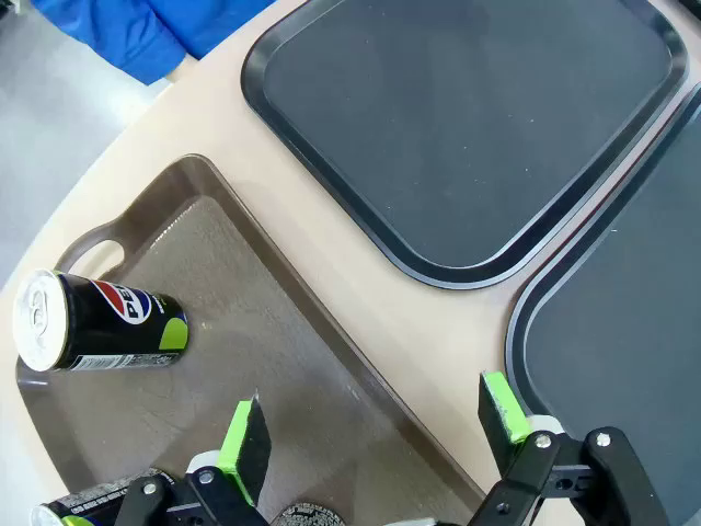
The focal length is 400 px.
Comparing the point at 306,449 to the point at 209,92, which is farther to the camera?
the point at 209,92

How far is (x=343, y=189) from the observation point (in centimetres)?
25.2

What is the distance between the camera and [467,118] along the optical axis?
0.808 feet

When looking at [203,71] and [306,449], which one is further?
[203,71]

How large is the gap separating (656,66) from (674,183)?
10.8 centimetres

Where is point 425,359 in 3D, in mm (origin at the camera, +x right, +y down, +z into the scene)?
(46, 55, 233)

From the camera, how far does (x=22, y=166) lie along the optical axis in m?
1.046

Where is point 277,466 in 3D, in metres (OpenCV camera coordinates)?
(-0.048, 0.130, 0.237)

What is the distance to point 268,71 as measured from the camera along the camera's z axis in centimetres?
27.6

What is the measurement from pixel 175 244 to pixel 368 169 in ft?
0.484

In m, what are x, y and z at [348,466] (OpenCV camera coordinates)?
(-0.001, 0.125, 0.230)

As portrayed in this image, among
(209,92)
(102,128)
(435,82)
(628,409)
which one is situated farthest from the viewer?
(102,128)

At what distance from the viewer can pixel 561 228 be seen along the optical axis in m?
0.227

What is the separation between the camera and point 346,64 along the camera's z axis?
0.873 ft

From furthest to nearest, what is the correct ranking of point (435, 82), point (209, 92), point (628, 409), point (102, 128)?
point (102, 128) > point (209, 92) > point (435, 82) > point (628, 409)

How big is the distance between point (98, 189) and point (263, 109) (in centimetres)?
16.8

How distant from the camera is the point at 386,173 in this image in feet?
0.822

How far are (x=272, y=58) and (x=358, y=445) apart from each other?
286mm

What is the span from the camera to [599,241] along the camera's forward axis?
0.221 meters

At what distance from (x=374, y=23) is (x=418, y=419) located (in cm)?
28.6

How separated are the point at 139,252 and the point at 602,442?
0.994 ft

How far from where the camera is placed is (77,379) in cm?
27.3

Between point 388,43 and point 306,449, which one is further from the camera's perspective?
point 388,43
